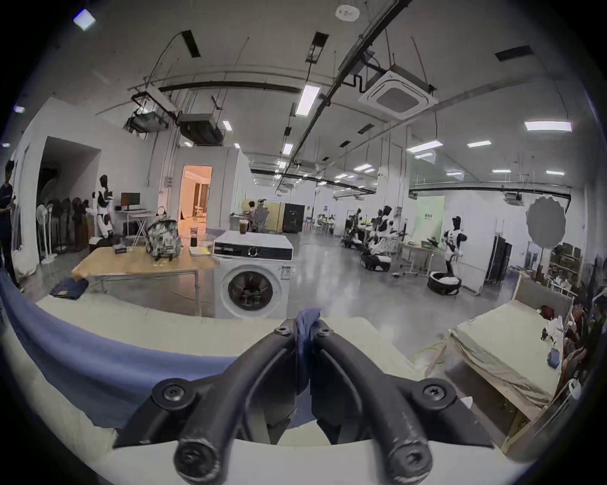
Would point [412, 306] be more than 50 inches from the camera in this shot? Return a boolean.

true

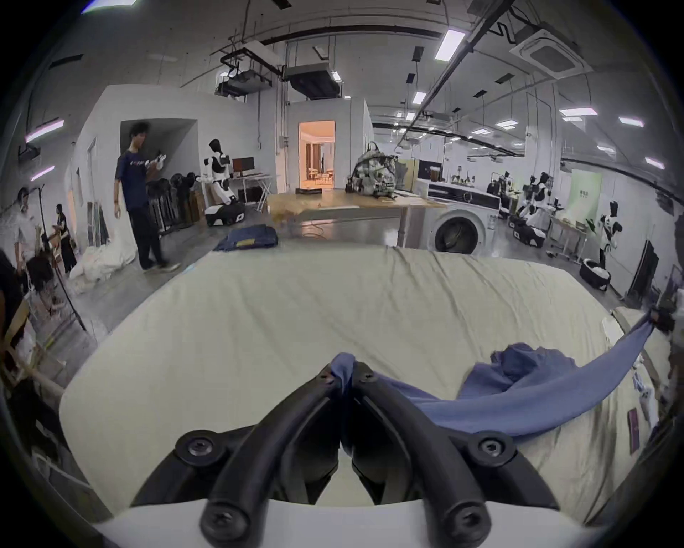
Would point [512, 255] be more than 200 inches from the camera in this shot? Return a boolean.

false

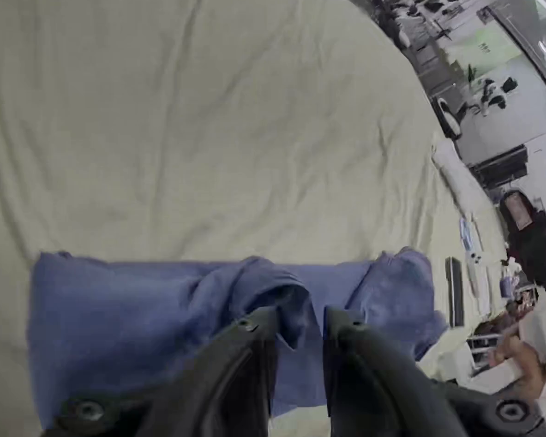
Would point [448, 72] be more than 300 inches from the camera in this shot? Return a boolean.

false

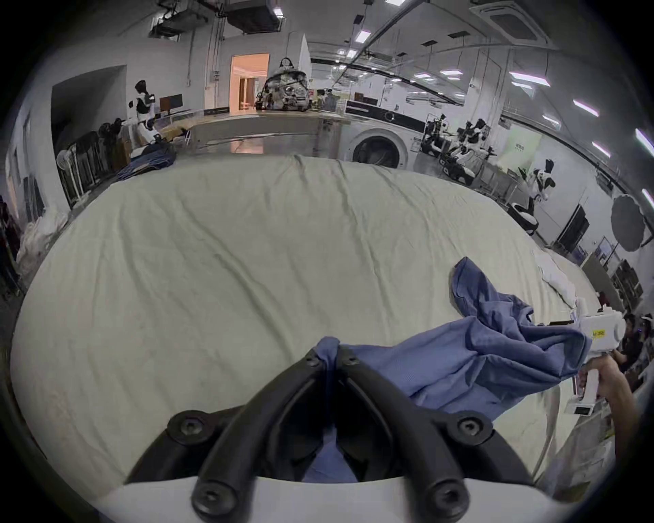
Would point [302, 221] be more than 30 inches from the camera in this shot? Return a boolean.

false

